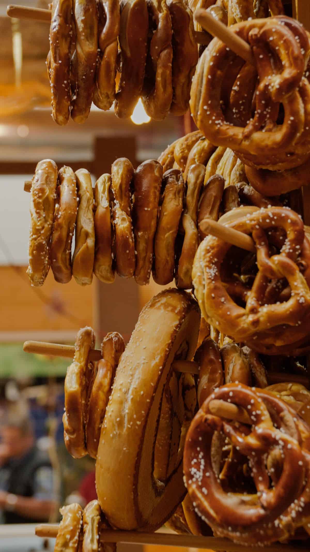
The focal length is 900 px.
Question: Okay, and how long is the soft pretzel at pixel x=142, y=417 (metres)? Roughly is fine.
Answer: Roughly 0.27 m.

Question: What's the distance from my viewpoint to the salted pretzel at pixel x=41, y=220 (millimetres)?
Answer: 1030 mm or so.

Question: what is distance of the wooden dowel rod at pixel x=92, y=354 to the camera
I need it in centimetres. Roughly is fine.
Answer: It's 108 cm away.

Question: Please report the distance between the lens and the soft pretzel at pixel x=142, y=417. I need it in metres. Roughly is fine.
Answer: 0.99 m.

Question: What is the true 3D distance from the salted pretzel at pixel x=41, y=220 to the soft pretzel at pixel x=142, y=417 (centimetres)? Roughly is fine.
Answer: Best guess: 25 cm.

